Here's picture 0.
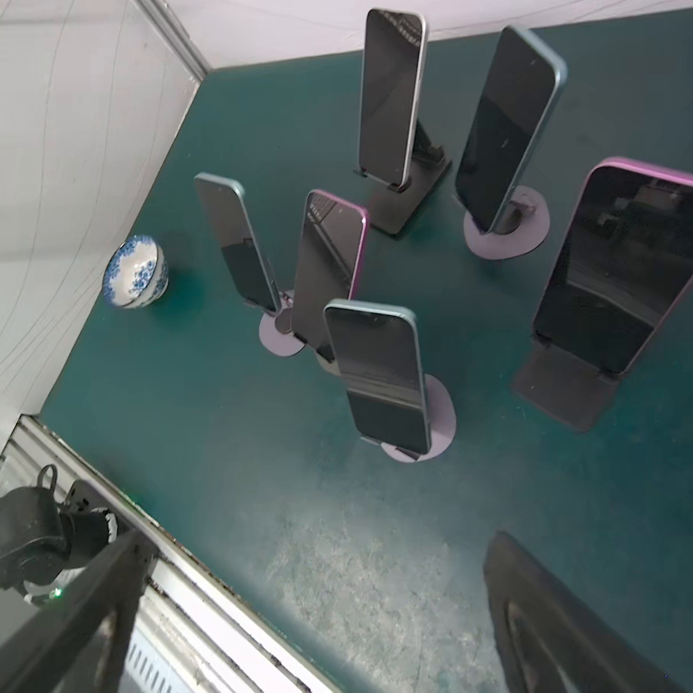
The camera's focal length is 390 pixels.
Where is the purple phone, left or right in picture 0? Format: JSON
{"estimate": "right"}
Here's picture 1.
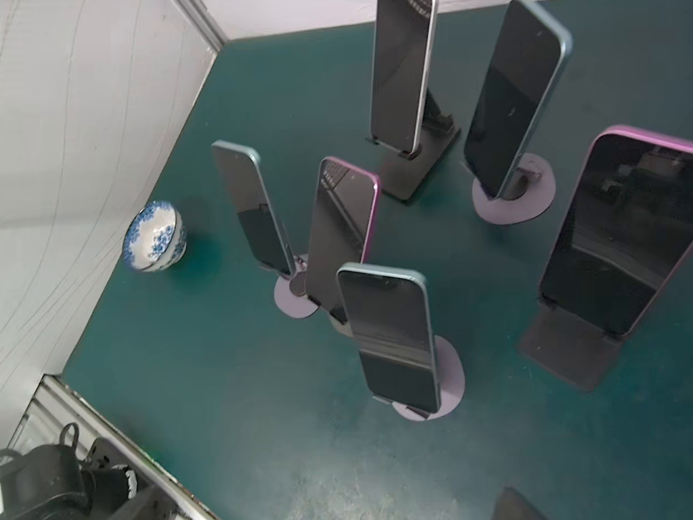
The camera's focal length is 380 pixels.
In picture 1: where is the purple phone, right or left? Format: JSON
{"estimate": "right"}
